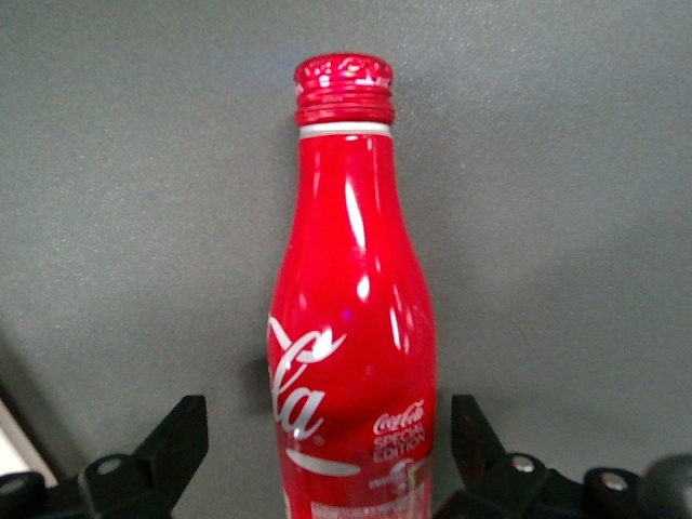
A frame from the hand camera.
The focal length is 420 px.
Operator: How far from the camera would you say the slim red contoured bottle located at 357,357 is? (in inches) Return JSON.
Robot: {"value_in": 4.2}
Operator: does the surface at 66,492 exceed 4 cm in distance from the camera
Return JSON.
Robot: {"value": true}
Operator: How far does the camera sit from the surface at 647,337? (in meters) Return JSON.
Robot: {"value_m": 0.156}
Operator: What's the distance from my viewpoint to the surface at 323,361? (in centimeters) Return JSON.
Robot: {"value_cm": 10.8}
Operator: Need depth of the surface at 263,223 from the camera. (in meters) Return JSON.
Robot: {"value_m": 0.151}
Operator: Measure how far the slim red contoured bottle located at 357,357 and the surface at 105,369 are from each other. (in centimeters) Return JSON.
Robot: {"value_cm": 11.3}
